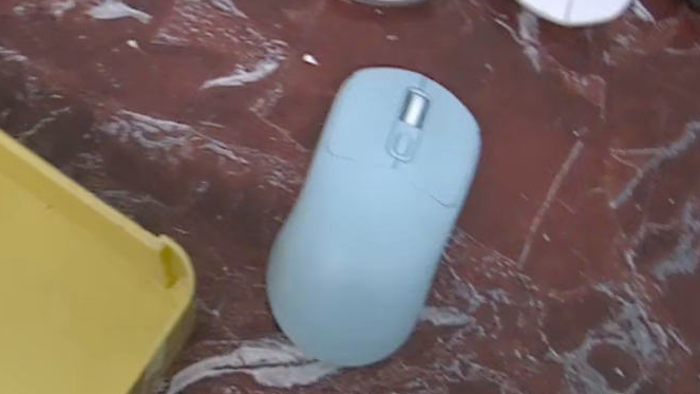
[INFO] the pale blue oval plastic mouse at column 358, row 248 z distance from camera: 24.8 cm
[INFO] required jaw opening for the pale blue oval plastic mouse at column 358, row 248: 5.4 cm
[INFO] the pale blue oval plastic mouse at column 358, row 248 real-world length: 11.0 cm
